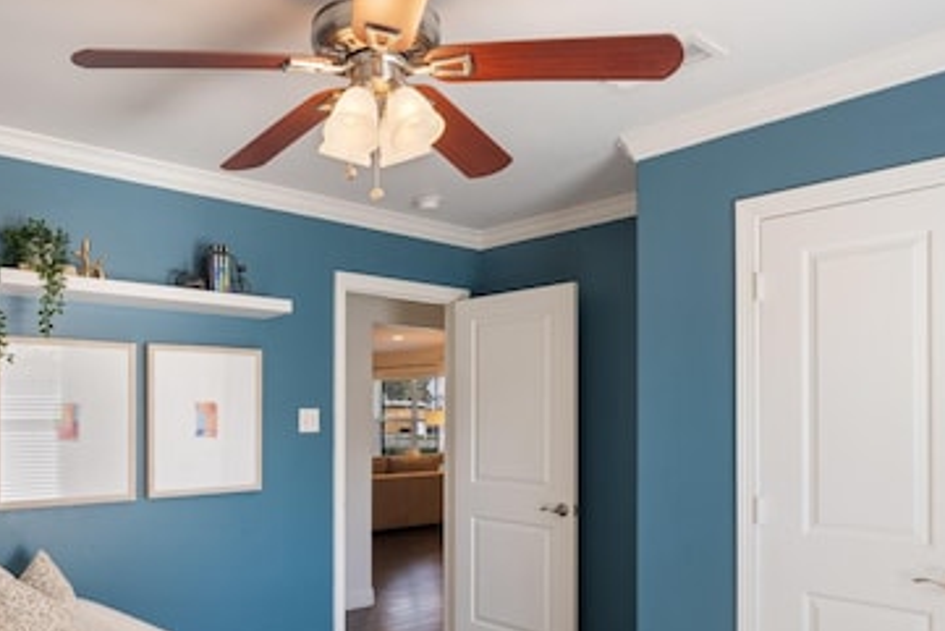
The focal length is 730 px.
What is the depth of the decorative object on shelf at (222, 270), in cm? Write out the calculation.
Opposite edges: (220, 242), (220, 293)
Physical size ≈ 22.8 cm
Size in the image = 293 - 242 = 51 px
Distance = focal length * physical size / size in the image = 730 * 22.8 / 51 = 326.4 cm
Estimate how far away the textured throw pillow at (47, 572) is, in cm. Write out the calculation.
Opposite edges: (25, 566), (75, 599)
Physical size ≈ 22.8 cm
Size in the image = sqrt((75 - 25)^2 + (599 - 566)^2) = 60 px
Distance = focal length * physical size / size in the image = 730 * 22.8 / 60 = 277.4 cm
